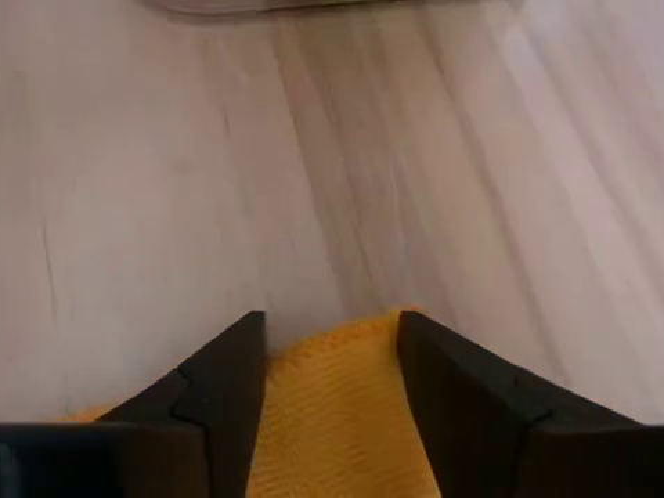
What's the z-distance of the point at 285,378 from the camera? approx. 10.5 cm
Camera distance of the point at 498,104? approx. 14.2 cm
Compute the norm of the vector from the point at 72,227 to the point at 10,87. approx. 4.4 cm
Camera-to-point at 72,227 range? approx. 10.7 cm
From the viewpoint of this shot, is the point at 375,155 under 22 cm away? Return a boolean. true
